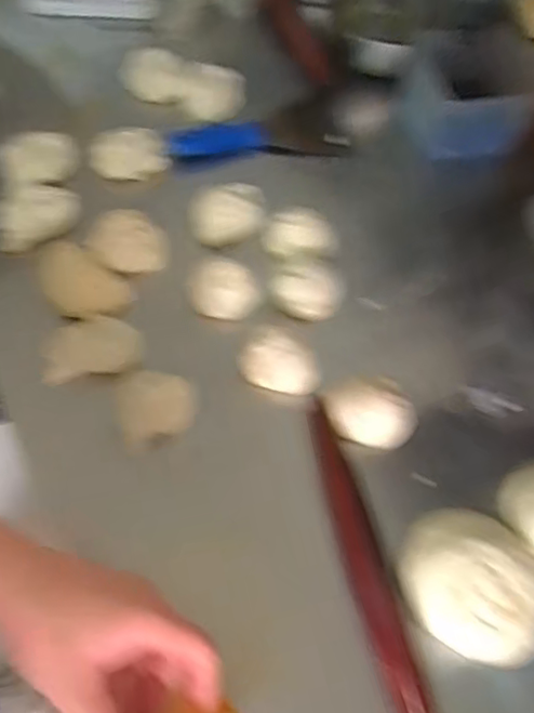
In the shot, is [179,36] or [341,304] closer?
[341,304]

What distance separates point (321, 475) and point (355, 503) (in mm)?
43

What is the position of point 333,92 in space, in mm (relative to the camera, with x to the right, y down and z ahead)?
(89, -367, 924)

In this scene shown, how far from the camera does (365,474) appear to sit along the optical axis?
2.171 ft

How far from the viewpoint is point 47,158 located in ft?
2.513

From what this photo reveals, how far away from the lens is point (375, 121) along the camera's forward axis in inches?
36.64

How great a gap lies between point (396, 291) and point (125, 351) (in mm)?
322

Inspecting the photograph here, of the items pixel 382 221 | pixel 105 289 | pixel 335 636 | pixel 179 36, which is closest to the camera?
pixel 335 636

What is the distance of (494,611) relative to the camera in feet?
1.879

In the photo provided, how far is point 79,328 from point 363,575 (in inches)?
15.15

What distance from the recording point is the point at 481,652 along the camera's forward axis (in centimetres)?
57.5

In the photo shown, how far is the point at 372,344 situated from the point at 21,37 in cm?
74.1

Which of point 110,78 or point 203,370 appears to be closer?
point 203,370

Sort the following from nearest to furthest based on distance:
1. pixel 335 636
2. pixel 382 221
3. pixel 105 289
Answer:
1. pixel 335 636
2. pixel 105 289
3. pixel 382 221

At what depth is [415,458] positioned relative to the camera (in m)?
0.679

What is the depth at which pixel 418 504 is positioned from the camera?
648mm

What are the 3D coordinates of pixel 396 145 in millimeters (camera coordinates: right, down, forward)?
(161, -268, 854)

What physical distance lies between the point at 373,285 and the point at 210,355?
0.241 m

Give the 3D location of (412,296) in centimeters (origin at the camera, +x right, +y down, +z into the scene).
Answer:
(16.3, -6.8, 76.9)

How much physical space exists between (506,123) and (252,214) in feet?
1.110

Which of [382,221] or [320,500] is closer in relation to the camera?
[320,500]

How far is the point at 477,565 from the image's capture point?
582 mm

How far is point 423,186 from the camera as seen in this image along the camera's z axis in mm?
815
